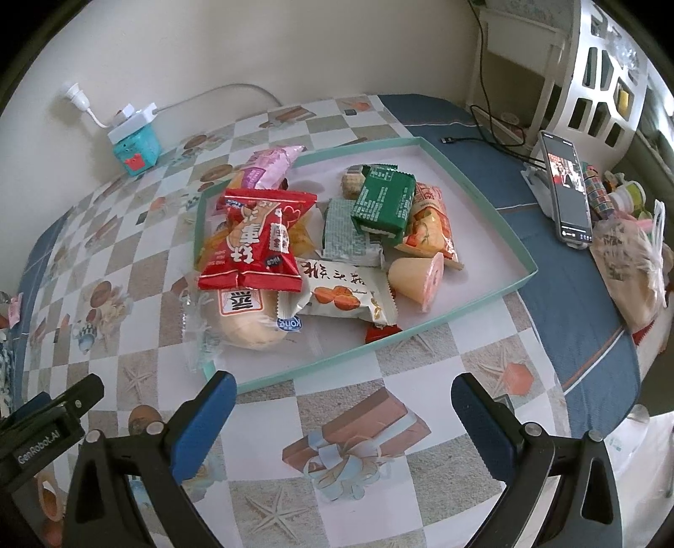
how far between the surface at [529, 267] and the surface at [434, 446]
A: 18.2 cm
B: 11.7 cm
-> A
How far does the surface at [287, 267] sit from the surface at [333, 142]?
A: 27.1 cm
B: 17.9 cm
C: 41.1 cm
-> A
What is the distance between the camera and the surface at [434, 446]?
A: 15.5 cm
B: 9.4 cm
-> A
